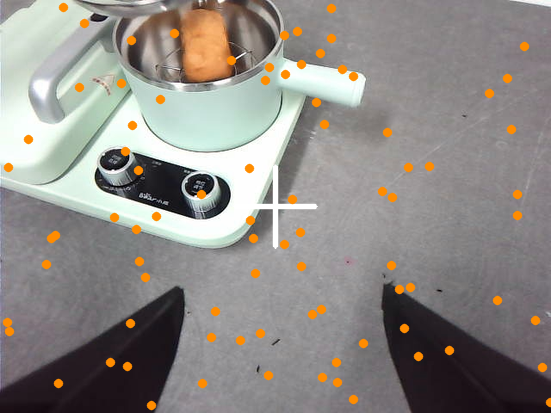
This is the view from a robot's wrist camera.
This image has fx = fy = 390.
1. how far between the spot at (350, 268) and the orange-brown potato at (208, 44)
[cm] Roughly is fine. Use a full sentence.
In the real scene, the spot at (350, 268) and the orange-brown potato at (208, 44) are separated by 25 cm, point to point.
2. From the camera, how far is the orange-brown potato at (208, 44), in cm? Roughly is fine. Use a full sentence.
The distance between the lens and the orange-brown potato at (208, 44) is 35 cm.
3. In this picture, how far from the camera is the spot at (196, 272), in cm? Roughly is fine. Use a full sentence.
The spot at (196, 272) appears at a camera distance of 39 cm.
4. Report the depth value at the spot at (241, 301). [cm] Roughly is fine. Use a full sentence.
Relative to the camera, the spot at (241, 301) sits at a depth of 37 cm.
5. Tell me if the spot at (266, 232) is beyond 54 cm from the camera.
No.
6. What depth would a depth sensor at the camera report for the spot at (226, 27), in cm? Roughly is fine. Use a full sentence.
The spot at (226, 27) sits 39 cm from the camera.
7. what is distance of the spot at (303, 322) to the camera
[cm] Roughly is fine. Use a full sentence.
By my estimate, the spot at (303, 322) is 36 cm from the camera.
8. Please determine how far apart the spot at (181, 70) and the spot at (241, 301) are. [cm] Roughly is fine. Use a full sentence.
The distance from the spot at (181, 70) to the spot at (241, 301) is 24 cm.
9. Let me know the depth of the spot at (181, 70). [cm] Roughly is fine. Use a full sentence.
Measured from the camera, the spot at (181, 70) is 40 cm away.
